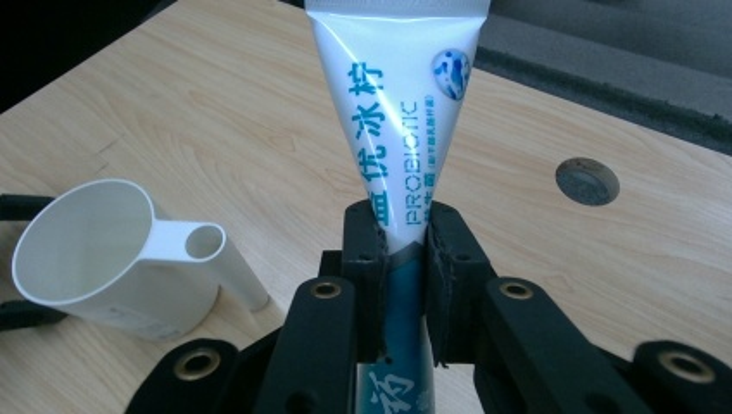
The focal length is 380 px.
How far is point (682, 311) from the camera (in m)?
0.250
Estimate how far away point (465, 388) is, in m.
0.234
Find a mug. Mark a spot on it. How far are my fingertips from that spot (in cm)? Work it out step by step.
Where the fingertips would meet: pixel (395, 228), depth: about 11.2 cm
Mug: pixel (92, 259), depth: about 23.8 cm
Forward = object depth - fingertip depth = 23.8 - 11.2 = 12.6 cm
Right of the fingertips: about -18.4 cm
Down from the fingertips: about 2.7 cm
Distance = sqrt(forward^2 + right^2 + down^2) = sqrt(12.6^2 + (-18.4)^2 + 2.7^2) = 22.5 cm
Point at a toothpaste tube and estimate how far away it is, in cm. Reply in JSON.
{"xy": [397, 47], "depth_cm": 8.1}
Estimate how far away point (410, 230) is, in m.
0.091
